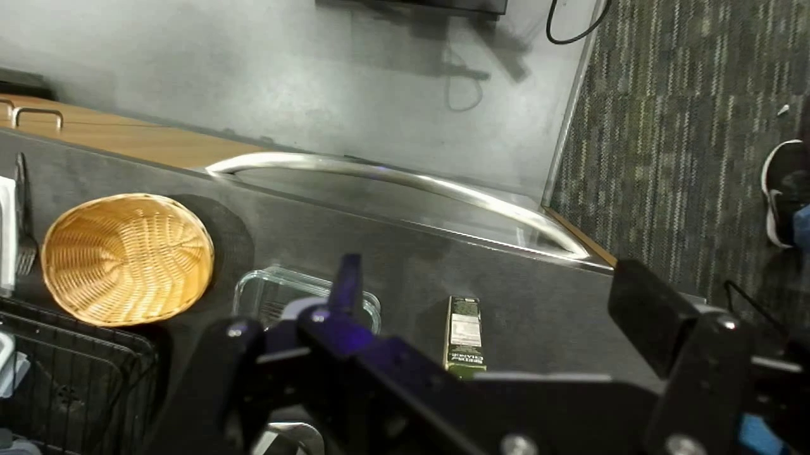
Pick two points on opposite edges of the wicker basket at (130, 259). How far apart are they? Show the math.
Physical size ≈ 16.3 cm
Edge pixels: (118, 195), (137, 325)
Size in the image = sqrt((137 - 118)^2 + (325 - 195)^2) = 131 px
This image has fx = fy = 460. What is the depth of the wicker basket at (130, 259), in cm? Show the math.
Depth = focal length * physical size / size in the image = 460 * 16.3 / 131 = 57.2 cm
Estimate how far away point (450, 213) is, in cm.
64.8
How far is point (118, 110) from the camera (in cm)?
152.6
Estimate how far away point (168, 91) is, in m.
1.497
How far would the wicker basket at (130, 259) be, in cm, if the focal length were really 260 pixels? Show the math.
Depth = focal length * physical size / size in the image = 260 * 16.3 / 131 = 32.4 cm
